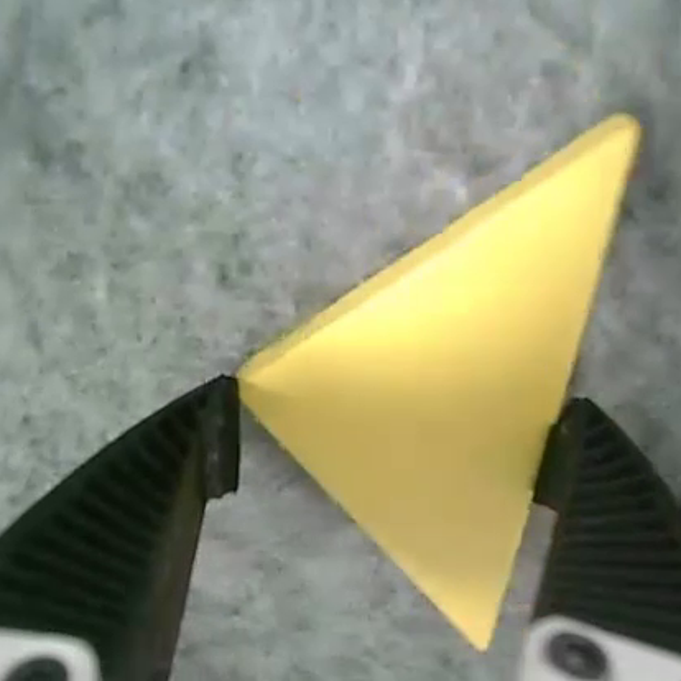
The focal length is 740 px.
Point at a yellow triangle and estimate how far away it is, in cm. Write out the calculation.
Pixel: (413, 397)
Opposite edges: (325, 312), (567, 386)
Size in the image = sqrt((567 - 325)**2 + (386 - 312)**2) = 253 px
Actual size ~ 3.9 cm
Depth = focal length * actual size / size in the image = 740 * 3.9 / 253 = 11.4 cm
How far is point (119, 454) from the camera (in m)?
0.10
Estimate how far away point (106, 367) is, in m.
0.12
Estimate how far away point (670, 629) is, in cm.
7.8
